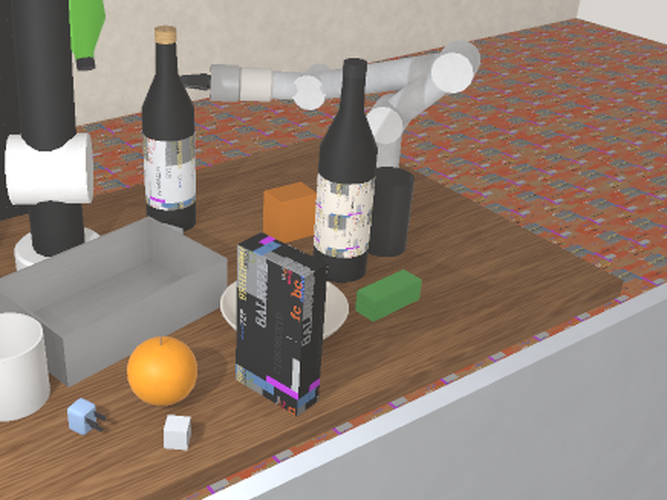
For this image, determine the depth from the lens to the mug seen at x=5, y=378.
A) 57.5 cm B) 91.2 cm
B)

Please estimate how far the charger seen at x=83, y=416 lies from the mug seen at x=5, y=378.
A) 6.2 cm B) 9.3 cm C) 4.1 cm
B)

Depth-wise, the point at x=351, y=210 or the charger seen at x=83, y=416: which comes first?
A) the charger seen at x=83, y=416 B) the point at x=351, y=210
A)

